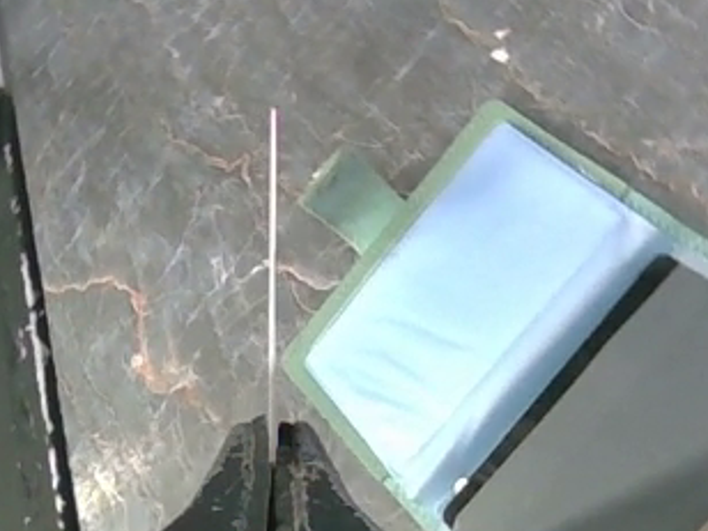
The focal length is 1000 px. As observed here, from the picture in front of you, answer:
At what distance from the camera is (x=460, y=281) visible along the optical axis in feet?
0.923

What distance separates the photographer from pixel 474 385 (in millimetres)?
266

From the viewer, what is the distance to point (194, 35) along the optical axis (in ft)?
1.356

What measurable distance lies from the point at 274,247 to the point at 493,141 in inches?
3.48

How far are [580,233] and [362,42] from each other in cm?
12.7

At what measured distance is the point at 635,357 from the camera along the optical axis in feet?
0.778

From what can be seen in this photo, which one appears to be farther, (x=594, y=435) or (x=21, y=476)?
(x=21, y=476)

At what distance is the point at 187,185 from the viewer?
0.382 metres

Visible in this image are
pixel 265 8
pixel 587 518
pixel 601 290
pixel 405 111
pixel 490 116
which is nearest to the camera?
pixel 587 518

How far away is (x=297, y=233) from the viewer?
33.9cm

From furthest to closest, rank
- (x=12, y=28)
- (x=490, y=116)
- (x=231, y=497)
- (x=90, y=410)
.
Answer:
(x=12, y=28), (x=90, y=410), (x=490, y=116), (x=231, y=497)

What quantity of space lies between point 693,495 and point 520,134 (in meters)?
0.116

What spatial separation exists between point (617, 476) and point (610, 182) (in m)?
0.081

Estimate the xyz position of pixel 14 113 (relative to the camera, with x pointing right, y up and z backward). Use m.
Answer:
(-0.165, 0.074, -0.478)

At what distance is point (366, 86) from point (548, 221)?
100mm

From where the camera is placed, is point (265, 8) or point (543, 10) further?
point (265, 8)

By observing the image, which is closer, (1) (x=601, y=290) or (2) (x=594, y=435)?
(2) (x=594, y=435)

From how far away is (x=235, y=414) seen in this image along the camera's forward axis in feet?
1.063

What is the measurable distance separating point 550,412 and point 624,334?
2.6 cm

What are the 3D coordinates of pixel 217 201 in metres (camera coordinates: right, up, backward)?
(-0.051, 0.024, -0.369)

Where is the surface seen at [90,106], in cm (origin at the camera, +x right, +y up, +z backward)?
(-11.8, 7.0, -44.2)

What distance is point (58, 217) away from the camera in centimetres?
42.5

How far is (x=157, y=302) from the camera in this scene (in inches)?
14.47
